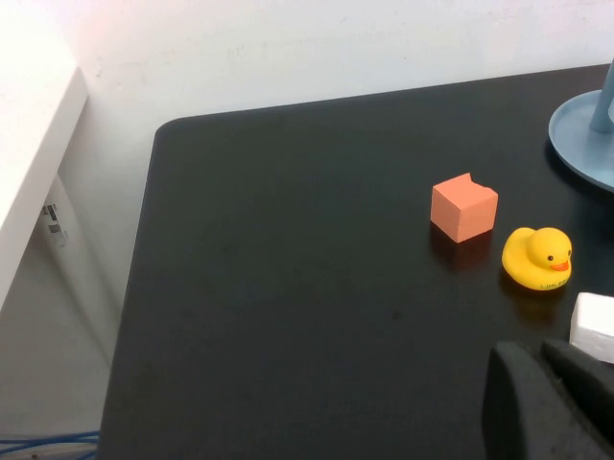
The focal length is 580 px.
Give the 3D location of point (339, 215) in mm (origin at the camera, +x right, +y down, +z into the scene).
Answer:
(27, -19, 533)

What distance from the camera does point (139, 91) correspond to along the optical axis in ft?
2.28

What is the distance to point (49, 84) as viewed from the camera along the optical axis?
0.64m

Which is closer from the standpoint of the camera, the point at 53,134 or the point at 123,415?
the point at 123,415

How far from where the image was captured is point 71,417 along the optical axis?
1.12 m

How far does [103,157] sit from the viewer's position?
749 mm

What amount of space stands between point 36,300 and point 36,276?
5.3 centimetres

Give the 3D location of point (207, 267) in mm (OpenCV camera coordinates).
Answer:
(-86, 27, 491)

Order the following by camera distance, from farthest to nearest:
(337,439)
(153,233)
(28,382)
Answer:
(28,382), (153,233), (337,439)

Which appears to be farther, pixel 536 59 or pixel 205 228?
pixel 536 59

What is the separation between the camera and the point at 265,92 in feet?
2.34

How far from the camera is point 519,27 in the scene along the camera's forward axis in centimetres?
69.4

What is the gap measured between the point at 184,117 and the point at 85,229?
0.24 metres

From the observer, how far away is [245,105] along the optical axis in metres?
0.72

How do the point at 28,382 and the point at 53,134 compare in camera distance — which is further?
the point at 28,382

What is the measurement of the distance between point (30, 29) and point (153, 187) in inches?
9.16

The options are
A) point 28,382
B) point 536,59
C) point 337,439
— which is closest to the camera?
point 337,439

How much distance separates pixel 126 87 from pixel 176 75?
0.06 m

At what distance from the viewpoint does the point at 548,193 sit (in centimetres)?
53.6

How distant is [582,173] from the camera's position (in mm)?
546

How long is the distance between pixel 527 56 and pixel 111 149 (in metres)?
0.53

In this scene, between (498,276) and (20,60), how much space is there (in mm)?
560

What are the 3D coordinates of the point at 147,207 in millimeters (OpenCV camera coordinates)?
(-157, -27, 566)
